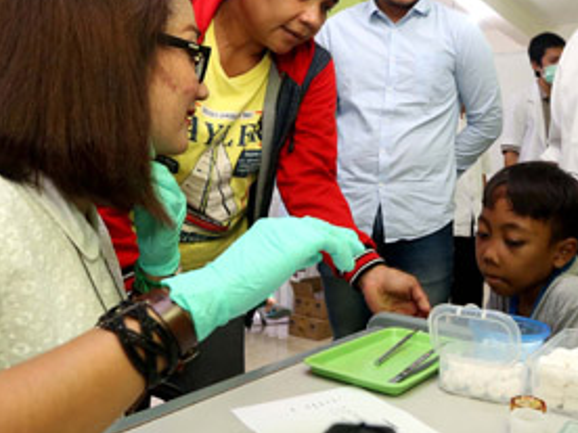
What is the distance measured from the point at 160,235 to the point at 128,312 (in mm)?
576

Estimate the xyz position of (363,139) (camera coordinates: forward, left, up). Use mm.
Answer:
(2122, -261, 265)

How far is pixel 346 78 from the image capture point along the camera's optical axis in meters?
2.16

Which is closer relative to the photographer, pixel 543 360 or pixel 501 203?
pixel 543 360

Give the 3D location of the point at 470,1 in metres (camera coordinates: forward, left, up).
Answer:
(5.99, -1.80, 2.14)

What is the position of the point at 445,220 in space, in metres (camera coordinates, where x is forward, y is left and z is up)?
(2.15, -0.56, -0.01)

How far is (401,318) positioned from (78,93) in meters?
0.75

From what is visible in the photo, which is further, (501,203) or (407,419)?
(501,203)

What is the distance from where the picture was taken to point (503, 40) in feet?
27.4

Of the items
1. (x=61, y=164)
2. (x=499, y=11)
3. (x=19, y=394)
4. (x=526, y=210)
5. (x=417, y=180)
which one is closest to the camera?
(x=19, y=394)

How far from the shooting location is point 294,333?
4.21 m

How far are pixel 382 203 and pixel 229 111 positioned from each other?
0.78 m

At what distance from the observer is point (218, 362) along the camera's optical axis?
4.94 feet

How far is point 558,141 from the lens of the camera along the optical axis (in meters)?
1.76

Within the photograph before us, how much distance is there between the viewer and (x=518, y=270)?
4.81 feet

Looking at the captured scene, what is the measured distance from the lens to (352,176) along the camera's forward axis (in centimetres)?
214

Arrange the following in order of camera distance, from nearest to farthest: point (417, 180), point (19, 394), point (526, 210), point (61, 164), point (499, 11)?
point (19, 394) → point (61, 164) → point (526, 210) → point (417, 180) → point (499, 11)

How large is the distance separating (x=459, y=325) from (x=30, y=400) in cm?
62

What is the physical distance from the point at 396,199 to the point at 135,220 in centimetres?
107

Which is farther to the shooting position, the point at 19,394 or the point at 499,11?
the point at 499,11

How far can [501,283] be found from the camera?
1.50 m

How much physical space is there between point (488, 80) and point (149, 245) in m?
1.54

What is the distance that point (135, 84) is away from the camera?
2.75 ft
